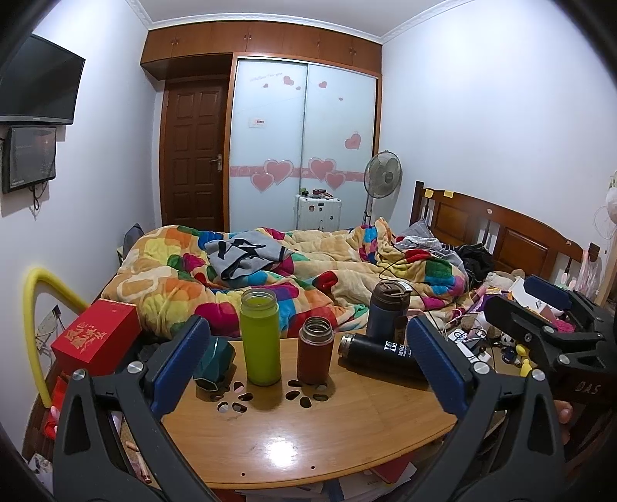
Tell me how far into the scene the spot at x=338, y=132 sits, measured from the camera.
217.0 centimetres
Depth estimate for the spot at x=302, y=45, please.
169.7 centimetres
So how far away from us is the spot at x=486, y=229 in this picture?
113.8 centimetres
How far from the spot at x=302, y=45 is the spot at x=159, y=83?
175.0 centimetres
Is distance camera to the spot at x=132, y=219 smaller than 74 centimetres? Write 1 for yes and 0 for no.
0
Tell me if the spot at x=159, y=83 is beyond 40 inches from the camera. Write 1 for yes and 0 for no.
1
